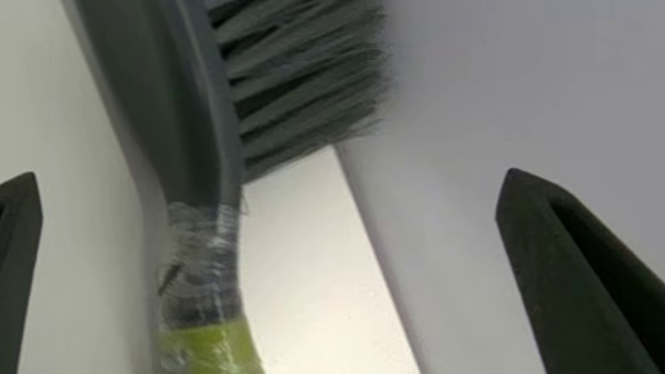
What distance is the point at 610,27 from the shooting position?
199 mm

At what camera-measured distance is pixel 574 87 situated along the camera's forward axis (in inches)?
8.29

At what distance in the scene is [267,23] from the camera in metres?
0.22

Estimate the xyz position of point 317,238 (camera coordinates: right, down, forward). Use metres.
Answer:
(-0.006, 0.018, 0.268)

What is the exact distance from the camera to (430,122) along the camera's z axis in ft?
0.81

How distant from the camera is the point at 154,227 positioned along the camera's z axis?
0.23m

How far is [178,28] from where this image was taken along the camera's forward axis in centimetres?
19.5

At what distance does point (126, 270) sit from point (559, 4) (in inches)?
5.33

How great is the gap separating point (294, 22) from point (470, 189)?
0.236 ft

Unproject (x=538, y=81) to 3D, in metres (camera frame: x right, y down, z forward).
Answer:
(0.052, -0.027, 0.217)

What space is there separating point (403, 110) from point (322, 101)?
0.03 meters

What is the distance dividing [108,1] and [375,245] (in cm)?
12.5

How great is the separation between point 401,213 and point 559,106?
6.9 cm

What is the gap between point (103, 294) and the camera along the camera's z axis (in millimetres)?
219

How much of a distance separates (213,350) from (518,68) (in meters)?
0.11

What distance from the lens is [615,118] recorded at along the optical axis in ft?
0.68

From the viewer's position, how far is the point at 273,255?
10.05 inches

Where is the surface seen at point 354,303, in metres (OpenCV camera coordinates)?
(0.007, 0.040, 0.272)
